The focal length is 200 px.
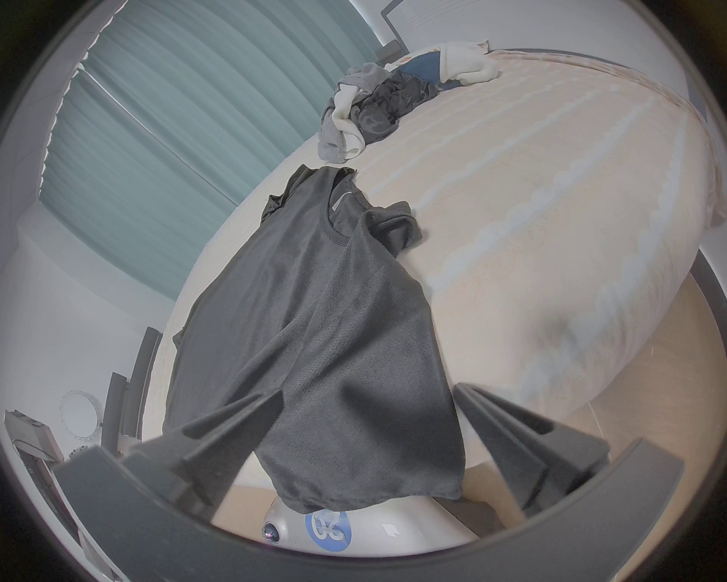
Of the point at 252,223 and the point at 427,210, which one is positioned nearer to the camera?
the point at 427,210

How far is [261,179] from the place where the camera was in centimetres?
136.5

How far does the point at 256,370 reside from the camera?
0.156 meters

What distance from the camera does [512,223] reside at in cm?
10.7

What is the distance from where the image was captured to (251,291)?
25.4 cm

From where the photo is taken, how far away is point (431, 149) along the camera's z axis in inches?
8.03

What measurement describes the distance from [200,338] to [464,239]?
448 millimetres

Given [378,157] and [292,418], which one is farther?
[378,157]

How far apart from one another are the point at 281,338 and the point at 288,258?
11.6 cm

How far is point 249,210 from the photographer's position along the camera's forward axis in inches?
27.42

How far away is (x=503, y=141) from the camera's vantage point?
0.145 metres

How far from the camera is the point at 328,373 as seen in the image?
4.54 inches

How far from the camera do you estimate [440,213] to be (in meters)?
0.146

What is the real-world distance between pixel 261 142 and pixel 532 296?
1788mm

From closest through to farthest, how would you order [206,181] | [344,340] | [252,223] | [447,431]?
[447,431] → [344,340] → [252,223] → [206,181]

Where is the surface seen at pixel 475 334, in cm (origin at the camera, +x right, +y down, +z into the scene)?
(5.9, 2.3, 9.4)

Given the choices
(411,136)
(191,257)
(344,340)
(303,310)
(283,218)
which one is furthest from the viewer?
(191,257)

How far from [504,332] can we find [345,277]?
0.343 feet

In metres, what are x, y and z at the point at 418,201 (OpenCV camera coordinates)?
(0.051, -0.082, 0.167)

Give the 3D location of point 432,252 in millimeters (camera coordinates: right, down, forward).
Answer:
(49, -27, 132)

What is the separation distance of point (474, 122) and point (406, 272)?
251 millimetres

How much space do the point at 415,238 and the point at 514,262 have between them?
70 mm

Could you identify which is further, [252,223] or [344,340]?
[252,223]
